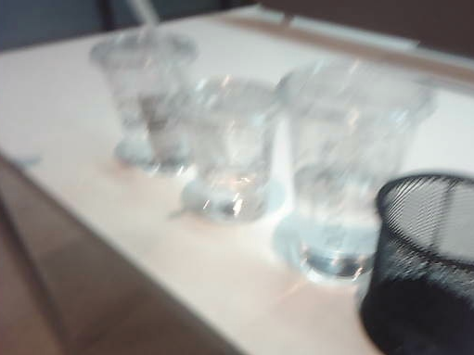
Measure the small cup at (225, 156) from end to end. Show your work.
Physical size: about 12.5 cm
Edge pixels: (217, 221), (235, 79)
Size in pixels = sqrt((235 - 217)^2 + (221 - 79)^2) = 143 px
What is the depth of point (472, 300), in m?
0.231
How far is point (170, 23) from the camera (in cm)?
99.7
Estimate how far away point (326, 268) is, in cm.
31.2
